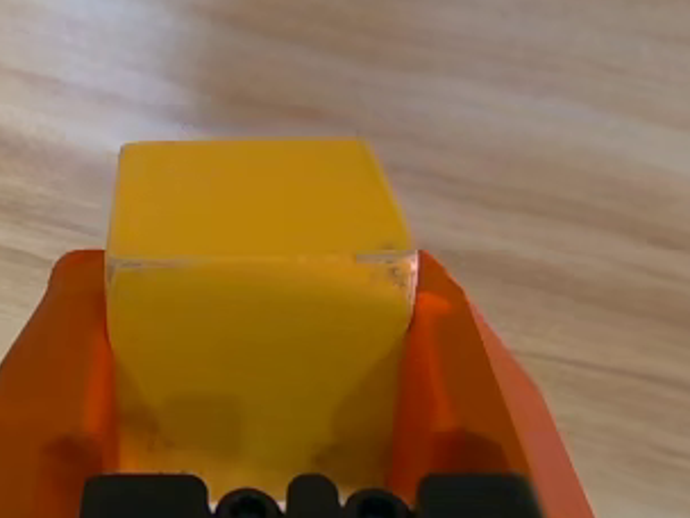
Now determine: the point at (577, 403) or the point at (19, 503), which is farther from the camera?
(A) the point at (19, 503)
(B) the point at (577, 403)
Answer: B
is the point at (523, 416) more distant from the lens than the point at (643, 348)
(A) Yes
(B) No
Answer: B
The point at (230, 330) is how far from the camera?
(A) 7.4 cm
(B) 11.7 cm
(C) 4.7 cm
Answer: B
